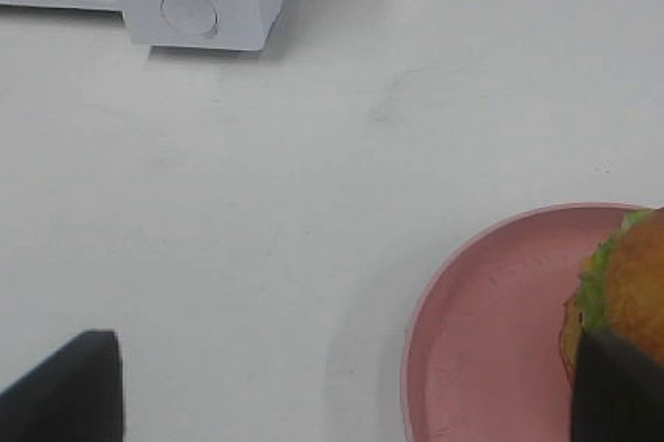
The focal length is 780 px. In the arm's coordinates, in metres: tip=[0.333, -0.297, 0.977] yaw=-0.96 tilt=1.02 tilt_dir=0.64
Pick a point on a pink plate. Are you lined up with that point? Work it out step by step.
Pink plate: at (491, 384)
Where the gripper would land if lowered straight down: below the image
Gap right in the image ≈ 0.064 m
Gap up in the image ≈ 0.104 m
Image right, in the arm's axes = (cos(yaw), sin(yaw)) = (cos(-0.96), sin(-0.96)) = (0.574, -0.819)
Image up, in the arm's axes = (-sin(yaw), cos(yaw)) = (0.819, 0.574)
Move = gap right × image right + gap up × image up = 0.064 × (0.574, -0.819) + 0.104 × (0.819, 0.574) = (0.122, 0.007) m
Target = tip + move = (0.333, -0.297) + (0.122, 0.007) = (0.455, -0.290) m
Length of the move = √(0.122² + 0.007²) = 0.122 m
Lined up (within 0.02 m)? 0.122 ≥ 0.02, so no
